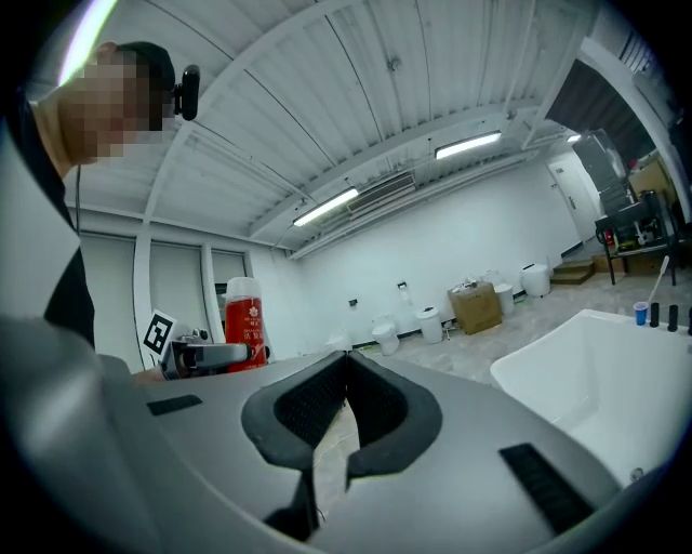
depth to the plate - No plate in this image.
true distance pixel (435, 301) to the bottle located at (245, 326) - 342 cm.
